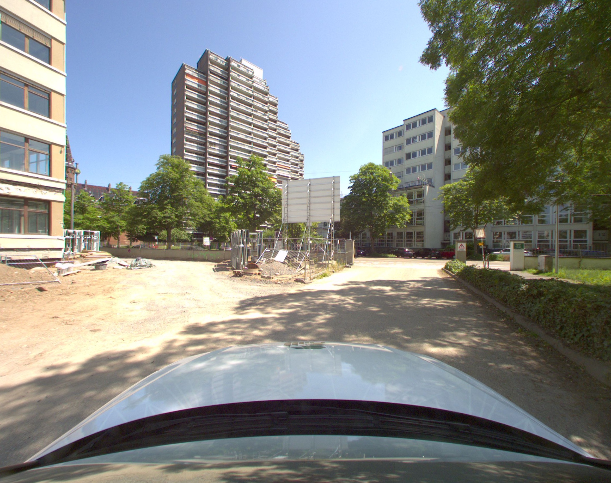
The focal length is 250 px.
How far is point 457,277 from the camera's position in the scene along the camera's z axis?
11462 mm

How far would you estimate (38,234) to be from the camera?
58.5 feet

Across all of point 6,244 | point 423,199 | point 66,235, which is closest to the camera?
point 6,244

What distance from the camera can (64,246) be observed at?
62.1 feet

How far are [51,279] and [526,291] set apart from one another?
15414 mm

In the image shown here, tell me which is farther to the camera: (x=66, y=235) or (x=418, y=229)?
(x=418, y=229)

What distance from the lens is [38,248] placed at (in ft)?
57.5

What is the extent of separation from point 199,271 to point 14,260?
1269cm

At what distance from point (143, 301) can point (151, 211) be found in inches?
1047

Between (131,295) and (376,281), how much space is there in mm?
9468

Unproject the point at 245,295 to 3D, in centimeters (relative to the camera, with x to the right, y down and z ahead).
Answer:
(-201, 178, 837)

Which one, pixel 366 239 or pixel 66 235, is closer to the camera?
pixel 66 235

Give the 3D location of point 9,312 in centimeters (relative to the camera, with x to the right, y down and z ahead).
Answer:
(-678, 160, 564)

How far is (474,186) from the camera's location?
8.33 meters

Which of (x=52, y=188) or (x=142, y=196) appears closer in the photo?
(x=52, y=188)

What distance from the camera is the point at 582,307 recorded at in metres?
3.22

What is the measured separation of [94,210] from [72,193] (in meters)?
3.21

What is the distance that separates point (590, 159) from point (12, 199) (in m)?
31.4

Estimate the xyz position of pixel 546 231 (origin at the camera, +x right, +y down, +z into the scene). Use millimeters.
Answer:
(38792, -1626, 41498)

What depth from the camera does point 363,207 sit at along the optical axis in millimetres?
36432

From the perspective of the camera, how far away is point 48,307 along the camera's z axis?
6033 millimetres

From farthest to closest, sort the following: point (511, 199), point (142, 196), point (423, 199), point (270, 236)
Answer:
point (270, 236), point (423, 199), point (142, 196), point (511, 199)

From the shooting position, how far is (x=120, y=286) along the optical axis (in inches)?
394
